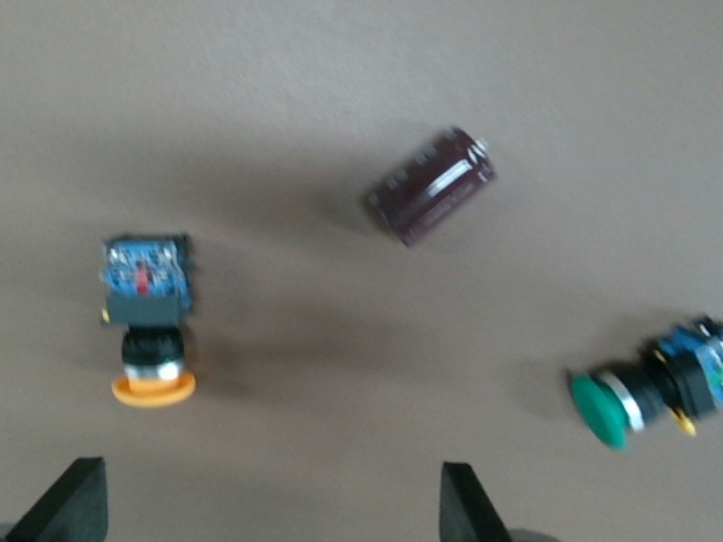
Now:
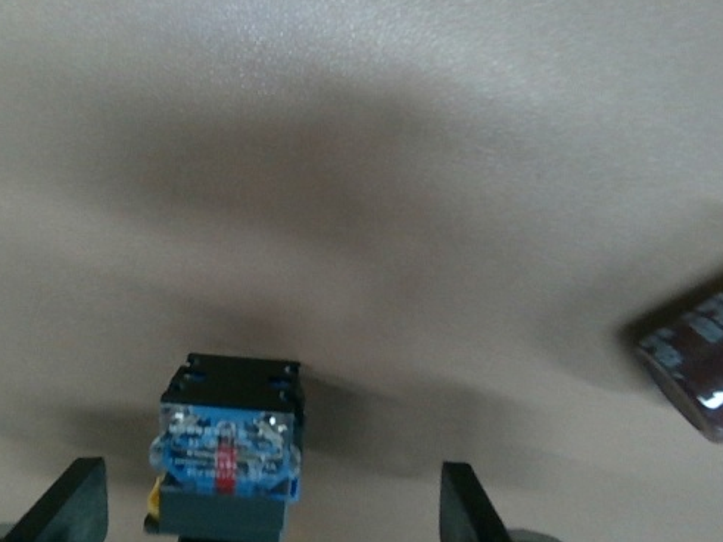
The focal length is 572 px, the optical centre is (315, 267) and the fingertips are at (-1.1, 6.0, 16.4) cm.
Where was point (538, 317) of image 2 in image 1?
[322, 198]
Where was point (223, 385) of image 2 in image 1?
[137, 235]
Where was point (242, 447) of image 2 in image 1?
[150, 268]
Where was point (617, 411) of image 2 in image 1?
[370, 245]
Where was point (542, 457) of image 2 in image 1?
[335, 280]
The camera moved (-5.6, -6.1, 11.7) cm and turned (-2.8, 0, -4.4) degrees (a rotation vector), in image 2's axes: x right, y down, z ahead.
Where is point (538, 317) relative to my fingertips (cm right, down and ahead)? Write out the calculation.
Same point in image 1: (322, 198)
Lens distortion: small
Without the rotation = (322, 198) rotated by (2.8, 0, 4.4) degrees = (328, 170)
Disparity in x = 328 - 538 = -210 px
Pixels from centre = 328 - 315 = 13 px
Depth = (focal length × move right - pixels from centre × move ahead) / disparity = (572 × (-5.6) - 13 × 11.7) / (-210) = (-3203.2 - 152.1) / (-210) = -3355.3 / (-210) = 16.0 cm
Right of the camera = (x - centre x) × depth / focal length = (538 - 315) × 16.0 / 572 = 6.2 cm
Down from the camera = (y - centre y) × depth / focal length = (317 - 267) × 16.0 / 572 = 1.4 cm
From the fingertips = (right, down, depth) - fingertips = (6.2, 1.4, 16.0) - (-1.1, 6.0, 16.4) = (7.3, -4.6, -0.4) cm
Would closing now pinch that exact spot? no
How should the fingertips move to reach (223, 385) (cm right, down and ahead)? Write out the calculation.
Same point in image 1: (137, 235)
Lens distortion: small
Without the rotation = (137, 235) rotated by (2.8, 0, 4.4) degrees = (140, 193)
Disparity in y = 193 - 385 = -192 px
Pixels from centre = 193 - 267 = -74 px
Depth = (focal length × move down - pixels from centre × move ahead) / disparity = (572 × (-6.1) - (-74) × 11.7) / (-192) = (-3489.2 - (-865.8)) / (-192) = -2623.4 / (-192) = 13.7 cm
Right of the camera = (x - centre x) × depth / focal length = (223 - 315) × 13.7 / 572 = -2.2 cm
Down from the camera = (y - centre y) × depth / focal length = (385 - 267) × 13.7 / 572 = 2.8 cm
From the fingertips = (right, down, depth) - fingertips = (-2.2, 2.8, 13.7) - (-1.1, 6.0, 16.4) = (-1.1, -3.2, -2.7) cm
Would closing now pinch that exact spot? no
